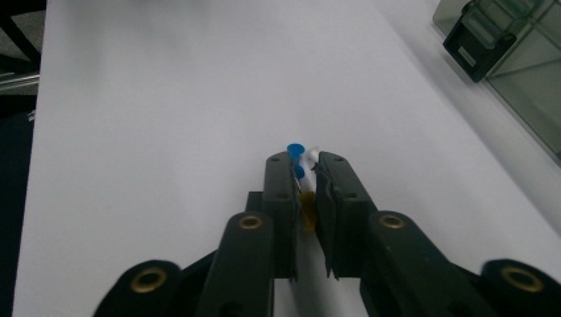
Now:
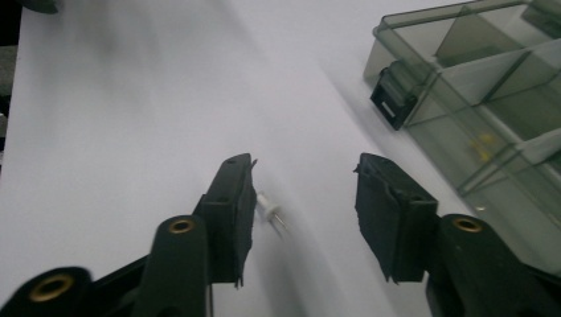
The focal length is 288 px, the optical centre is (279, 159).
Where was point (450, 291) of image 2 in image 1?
on the gripper
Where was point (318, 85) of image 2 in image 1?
[377, 30]
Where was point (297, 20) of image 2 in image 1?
out of view
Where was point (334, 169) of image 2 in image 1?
[397, 126]
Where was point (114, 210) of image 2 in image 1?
[149, 163]
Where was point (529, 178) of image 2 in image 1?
out of view
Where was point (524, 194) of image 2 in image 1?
out of view
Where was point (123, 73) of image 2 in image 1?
[158, 17]
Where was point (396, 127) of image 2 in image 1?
[476, 79]
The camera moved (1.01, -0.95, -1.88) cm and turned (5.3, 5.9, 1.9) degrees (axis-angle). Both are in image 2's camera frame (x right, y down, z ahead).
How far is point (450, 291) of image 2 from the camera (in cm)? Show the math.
In image 1: it moves with the camera, so can't triangulate
Depth by eye ≈ 6.0 cm
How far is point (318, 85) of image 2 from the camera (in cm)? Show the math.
In image 1: (377, 30)
Lens distortion: small
With the camera's turn undone = (377, 30) rotated by (-5.3, -5.9, -1.9) degrees = (338, 61)
Shift in y = 61 − 85 = -24 px
Pixels from centre = 61 − 159 = -98 px
Depth = (focal length × move down − pixels from centre × move ahead) / shift = (288 × (-0.95) − (-98) × (-1.88)) / (-24) = (-273.6 − 184.24) / (-24) = -457.84 / (-24) = 19.1 cm
